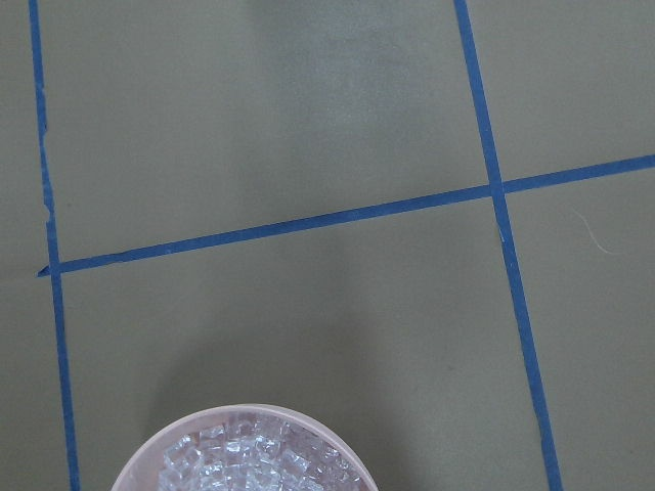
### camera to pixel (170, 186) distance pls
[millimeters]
433 mm

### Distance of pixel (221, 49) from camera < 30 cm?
no

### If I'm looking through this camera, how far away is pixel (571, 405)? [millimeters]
372 mm

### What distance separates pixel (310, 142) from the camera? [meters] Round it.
0.42 m

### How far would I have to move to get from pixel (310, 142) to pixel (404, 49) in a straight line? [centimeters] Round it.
12 cm

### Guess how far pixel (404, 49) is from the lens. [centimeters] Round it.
41 cm

